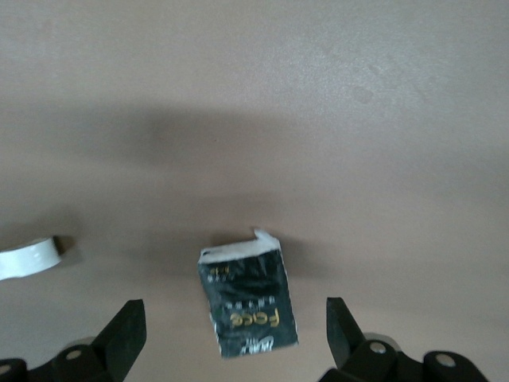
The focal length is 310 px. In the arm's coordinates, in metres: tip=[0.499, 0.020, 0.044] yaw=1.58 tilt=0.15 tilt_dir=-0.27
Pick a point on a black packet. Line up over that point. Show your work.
Black packet: at (248, 306)
Spot straight below the gripper: (239, 283)
Error right in the picture ≈ 0.005 m
Error up in the picture ≈ -0.016 m
Picture right, in the arm's axes = (cos(yaw), sin(yaw)) = (cos(1.58), sin(1.58)) = (-0.009, 1.000)
Picture up, in the arm's axes = (-sin(yaw), cos(yaw)) = (-1.000, -0.009)
Move = error right × picture right + error up × picture up = 0.005 × (-0.009, 1.000) + (-0.016) × (-1.000, -0.009) = (0.016, 0.005) m
Goal = tip + move = (0.499, 0.020) + (0.016, 0.005) = (0.515, 0.025) m
Length of the move = √(0.016² + 0.005²) = 0.017 m
Already lined up (within 0.02 m)? 0.017 < 0.02, so yes
